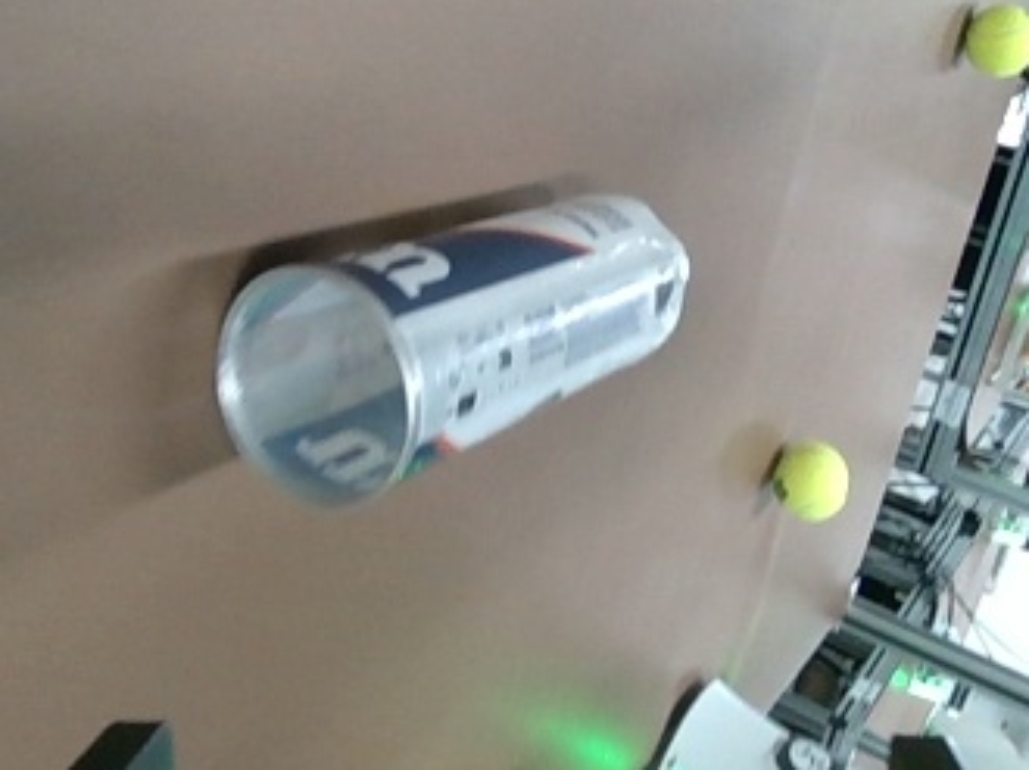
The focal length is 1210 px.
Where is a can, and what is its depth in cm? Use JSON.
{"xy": [372, 363], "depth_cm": 36.2}
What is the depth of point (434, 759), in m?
0.64
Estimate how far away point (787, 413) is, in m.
1.06
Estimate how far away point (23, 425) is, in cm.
31.9
